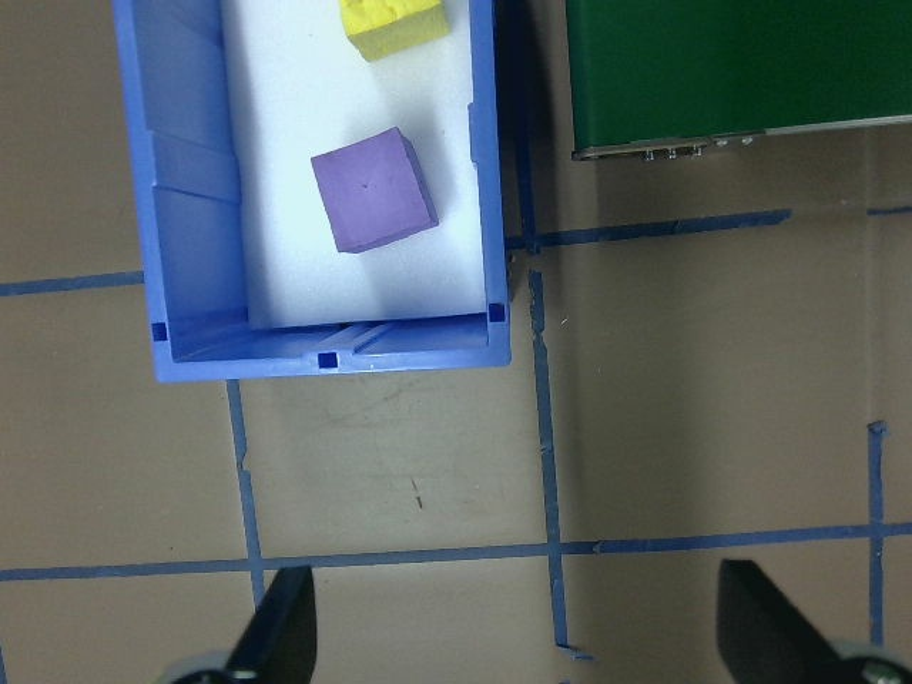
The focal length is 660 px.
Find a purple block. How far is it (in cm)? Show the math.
Position in the image: (375, 193)
Edges: (356, 142), (390, 242)
Span in the image = sqrt((390 - 356)^2 + (242 - 142)^2) = 106 px
True span ≈ 6.2 cm
Depth = focal length * true span / span in the image = 660 * 6.2 / 106 = 38.6 cm
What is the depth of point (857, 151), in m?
0.453
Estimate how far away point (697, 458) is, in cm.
49.2
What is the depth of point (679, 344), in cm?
48.2
